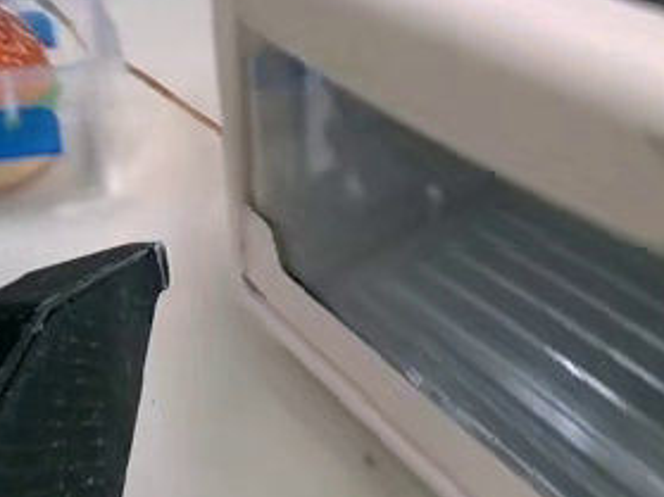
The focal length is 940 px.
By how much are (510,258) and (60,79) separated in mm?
208

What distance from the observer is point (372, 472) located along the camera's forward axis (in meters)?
0.286

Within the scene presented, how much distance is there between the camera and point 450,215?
335mm

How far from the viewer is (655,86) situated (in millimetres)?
123

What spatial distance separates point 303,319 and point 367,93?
123mm

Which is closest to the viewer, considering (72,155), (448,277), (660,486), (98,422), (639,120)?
(98,422)

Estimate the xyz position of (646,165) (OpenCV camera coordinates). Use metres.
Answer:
(0.044, -0.011, 0.126)

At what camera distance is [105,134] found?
0.431m

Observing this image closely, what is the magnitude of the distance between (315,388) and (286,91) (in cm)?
10.1

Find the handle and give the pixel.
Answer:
(503,65)

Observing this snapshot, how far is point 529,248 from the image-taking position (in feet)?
1.085

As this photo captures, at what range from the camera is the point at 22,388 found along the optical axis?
72 mm

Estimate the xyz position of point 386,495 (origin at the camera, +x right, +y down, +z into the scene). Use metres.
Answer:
(0.017, 0.072, 0.277)

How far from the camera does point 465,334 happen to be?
0.295 meters

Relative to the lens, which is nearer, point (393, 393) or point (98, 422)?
point (98, 422)

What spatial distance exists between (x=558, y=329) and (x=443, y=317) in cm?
3.7

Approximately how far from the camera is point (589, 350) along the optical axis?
28.3 centimetres

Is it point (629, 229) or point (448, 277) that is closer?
point (629, 229)
